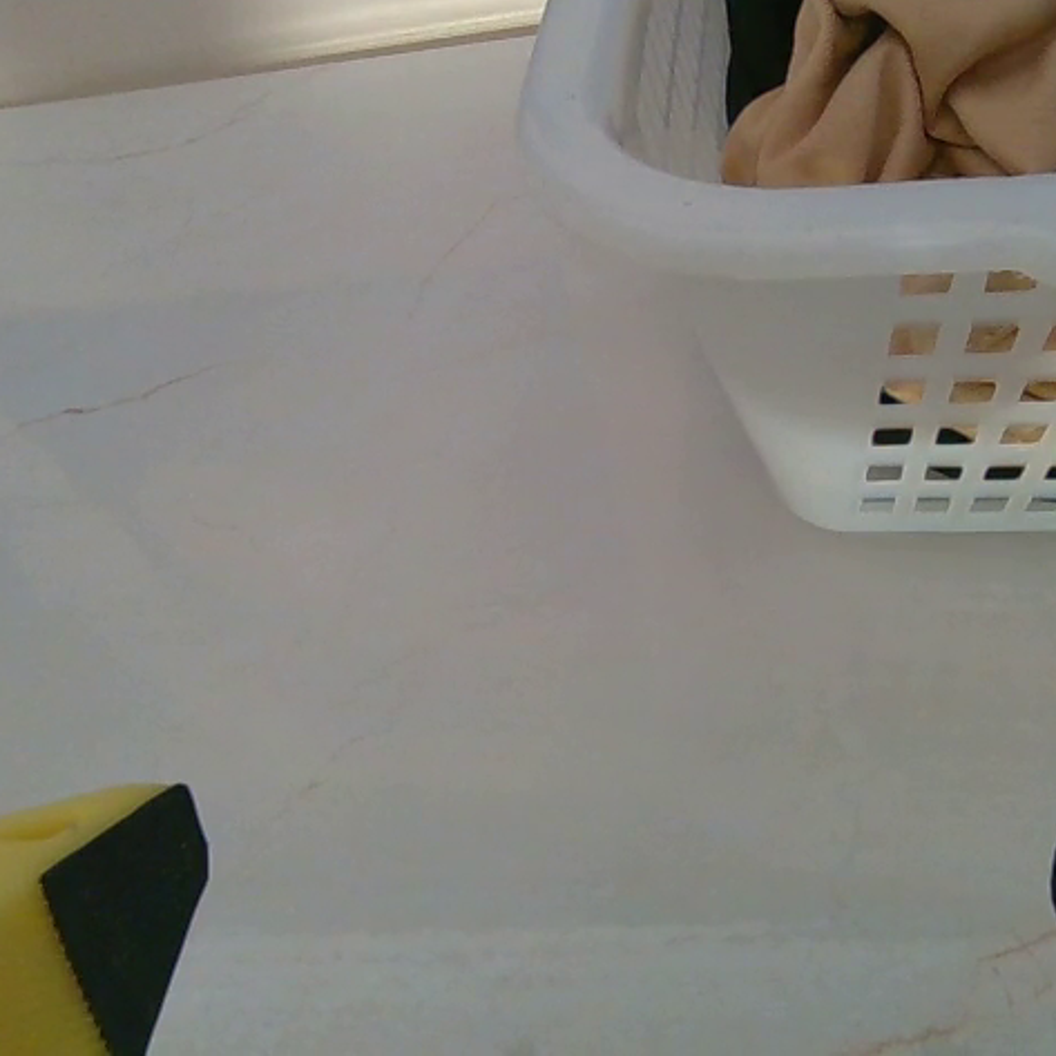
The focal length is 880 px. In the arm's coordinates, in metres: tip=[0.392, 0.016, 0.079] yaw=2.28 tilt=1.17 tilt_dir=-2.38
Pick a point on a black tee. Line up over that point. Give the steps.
Black tee: at (753, 39)
Going straight down, the gripper lands at: (679, 981)
Offset right in the picture ≈ 0.032 m
Offset up in the picture ≈ 0.199 m
Picture right, in the arm's axes = (cos(yaw), sin(yaw)) = (cos(2.28), sin(2.28)) = (-0.651, 0.759)
Picture up, in the arm's axes = (-sin(yaw), cos(yaw)) = (-0.759, -0.651)
Move = offset right · picture right + offset up · picture up = 0.032 · (-0.651, 0.759) + 0.199 · (-0.759, -0.651) = (-0.172, -0.105) m
New position = tip + move = (0.392, 0.016) + (-0.172, -0.105) = (0.220, -0.089) m
Distance to move = √((-0.172)² + (-0.105)²) = 0.202 m
Already lined up (within 0.02 m)? 0.202 ≥ 0.02, so no
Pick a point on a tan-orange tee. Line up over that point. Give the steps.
Tan-orange tee: at (976, 77)
Going straight down, the gripper lands at: (679, 981)
Offset right in the picture ≈ 0.073 m
Offset up in the picture ≈ 0.150 m
Picture right, in the arm's axes = (cos(yaw), sin(yaw)) = (cos(2.28), sin(2.28)) = (-0.651, 0.759)
Picture up, in the arm's axes = (-sin(yaw), cos(yaw)) = (-0.759, -0.651)
Move = offset right · picture right + offset up · picture up = 0.073 · (-0.651, 0.759) + 0.150 · (-0.759, -0.651) = (-0.161, -0.042) m
New position = tip + move = (0.392, 0.016) + (-0.161, -0.042) = (0.231, -0.026) m
Distance to move = √((-0.161)² + (-0.042)²) = 0.166 m
Already lined up (within 0.02 m)? 0.166 ≥ 0.02, so no
